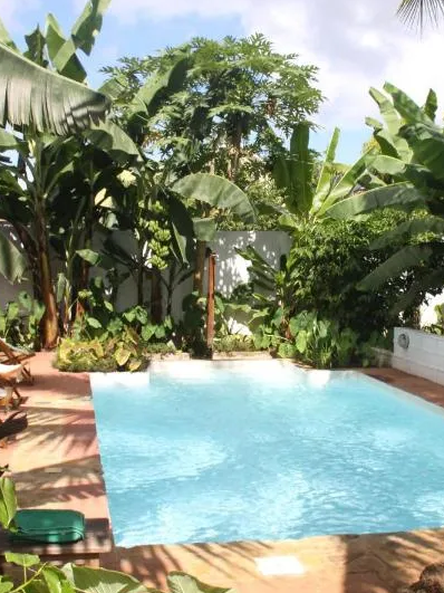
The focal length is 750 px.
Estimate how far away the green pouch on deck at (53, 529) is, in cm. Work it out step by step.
Opposite edges: (13, 524), (85, 527)
Actual size ≈ 31.2 cm
Size in pixels = √((85 - 13)² + (527 - 524)²) = 72 px
Distance = focal length × actual size / size in pixels = 750 × 31.2 / 72 = 325.0 cm
